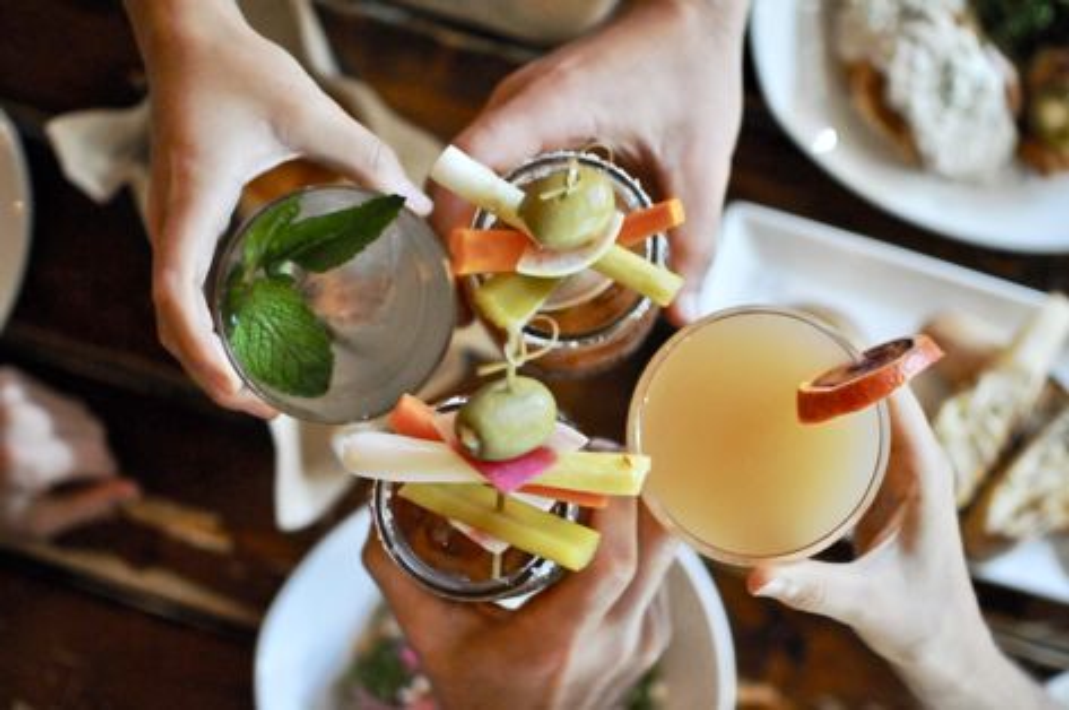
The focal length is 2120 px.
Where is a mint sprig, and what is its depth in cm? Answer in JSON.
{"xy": [279, 299], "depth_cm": 68.9}
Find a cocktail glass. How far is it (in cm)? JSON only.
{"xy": [753, 439], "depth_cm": 71.5}
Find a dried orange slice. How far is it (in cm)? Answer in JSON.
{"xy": [866, 378], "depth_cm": 65.1}
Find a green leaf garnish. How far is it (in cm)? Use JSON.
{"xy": [333, 236], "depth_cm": 68.4}
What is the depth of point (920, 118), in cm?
85.4
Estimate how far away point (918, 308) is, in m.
0.87
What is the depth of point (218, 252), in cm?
71.1
